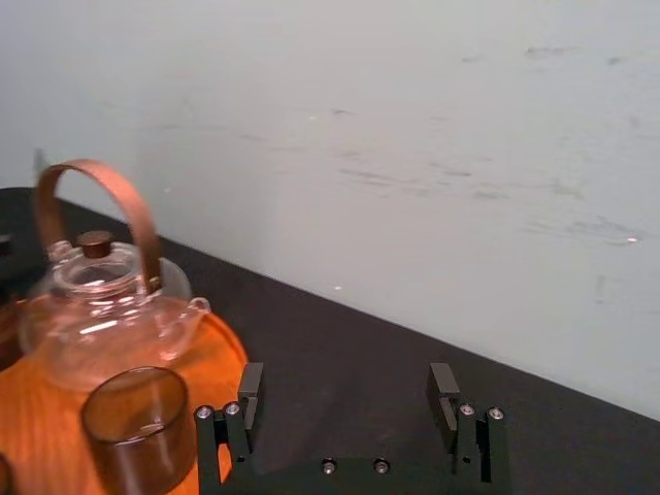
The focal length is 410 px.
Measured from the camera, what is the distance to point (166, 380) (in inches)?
11.58

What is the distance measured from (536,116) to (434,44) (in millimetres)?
106

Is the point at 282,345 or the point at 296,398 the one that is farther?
the point at 282,345

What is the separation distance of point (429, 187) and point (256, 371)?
0.289 metres

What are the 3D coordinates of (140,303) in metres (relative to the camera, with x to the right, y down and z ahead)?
(-0.160, 0.042, 0.338)

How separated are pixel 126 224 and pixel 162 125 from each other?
205mm

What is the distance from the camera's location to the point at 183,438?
0.268m

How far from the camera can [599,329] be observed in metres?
0.366

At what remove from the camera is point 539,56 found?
12.30 inches

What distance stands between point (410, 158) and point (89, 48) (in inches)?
20.22

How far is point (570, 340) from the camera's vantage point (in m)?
0.385

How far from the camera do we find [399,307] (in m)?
0.476

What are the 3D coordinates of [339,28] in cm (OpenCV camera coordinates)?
(0.7, -21.7, 38.7)

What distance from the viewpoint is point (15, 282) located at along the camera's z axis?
506 mm

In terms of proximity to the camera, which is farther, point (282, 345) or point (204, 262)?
point (204, 262)

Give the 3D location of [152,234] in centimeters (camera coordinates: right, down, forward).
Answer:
(-13.9, -1.5, 31.3)

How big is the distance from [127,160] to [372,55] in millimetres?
450

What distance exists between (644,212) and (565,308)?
107 mm

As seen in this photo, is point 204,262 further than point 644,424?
Yes

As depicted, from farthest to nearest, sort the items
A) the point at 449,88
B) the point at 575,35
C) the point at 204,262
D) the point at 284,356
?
the point at 204,262 > the point at 284,356 > the point at 449,88 > the point at 575,35

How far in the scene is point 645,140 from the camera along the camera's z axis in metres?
0.298

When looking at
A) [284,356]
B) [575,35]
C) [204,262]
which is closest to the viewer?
[575,35]

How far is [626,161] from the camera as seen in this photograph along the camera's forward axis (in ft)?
1.012
